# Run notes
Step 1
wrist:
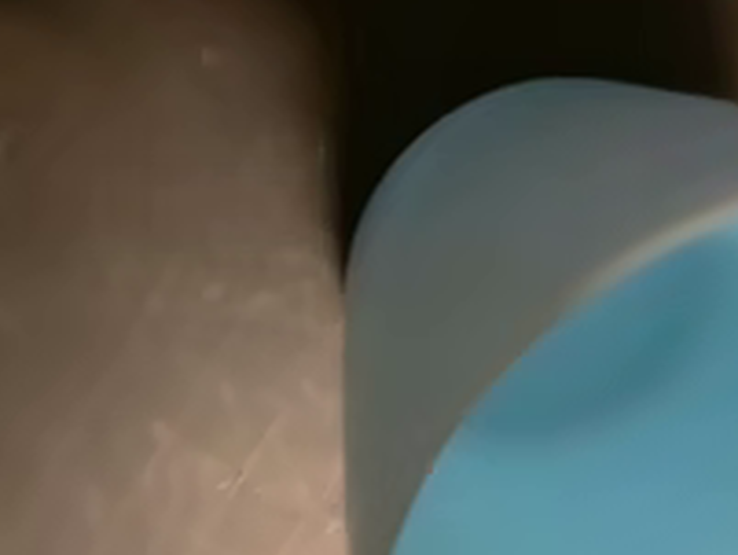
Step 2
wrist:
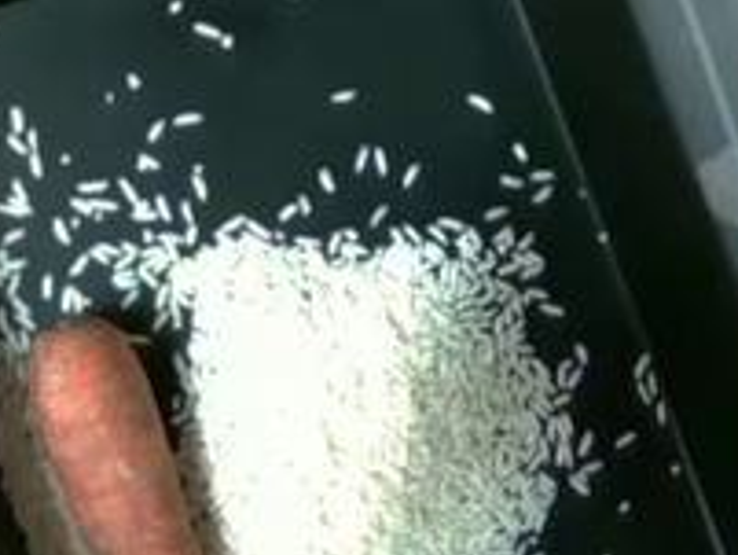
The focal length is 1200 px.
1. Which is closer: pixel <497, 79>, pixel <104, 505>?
pixel <104, 505>
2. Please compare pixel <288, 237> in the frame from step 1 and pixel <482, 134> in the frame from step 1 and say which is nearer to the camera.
pixel <482, 134> in the frame from step 1
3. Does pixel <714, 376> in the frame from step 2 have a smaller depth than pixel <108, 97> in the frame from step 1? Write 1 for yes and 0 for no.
0
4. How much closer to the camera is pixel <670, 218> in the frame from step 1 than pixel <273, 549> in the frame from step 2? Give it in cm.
21.8 cm
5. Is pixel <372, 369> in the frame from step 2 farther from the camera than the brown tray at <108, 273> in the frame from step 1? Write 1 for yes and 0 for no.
1
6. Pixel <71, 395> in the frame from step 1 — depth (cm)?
16.7 cm
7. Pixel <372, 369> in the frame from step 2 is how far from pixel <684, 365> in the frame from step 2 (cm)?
8.2 cm
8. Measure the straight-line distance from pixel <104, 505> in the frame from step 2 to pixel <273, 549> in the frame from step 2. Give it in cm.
5.0 cm
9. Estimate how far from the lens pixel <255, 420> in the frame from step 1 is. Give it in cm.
17.2 cm
